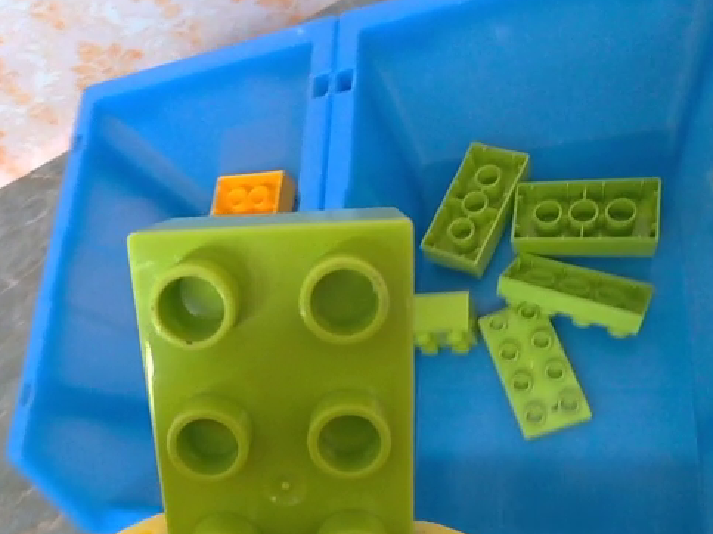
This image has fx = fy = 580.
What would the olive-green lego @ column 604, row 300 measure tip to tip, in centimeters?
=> approx. 6.4 cm
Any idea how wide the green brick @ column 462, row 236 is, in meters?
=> approx. 0.035 m
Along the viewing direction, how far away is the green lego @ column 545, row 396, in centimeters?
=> approx. 27.0 cm
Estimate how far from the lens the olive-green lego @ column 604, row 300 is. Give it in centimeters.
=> approx. 26.3 cm
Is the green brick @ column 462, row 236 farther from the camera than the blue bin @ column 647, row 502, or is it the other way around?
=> the green brick
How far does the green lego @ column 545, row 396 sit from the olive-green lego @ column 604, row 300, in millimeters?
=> approx. 51 mm
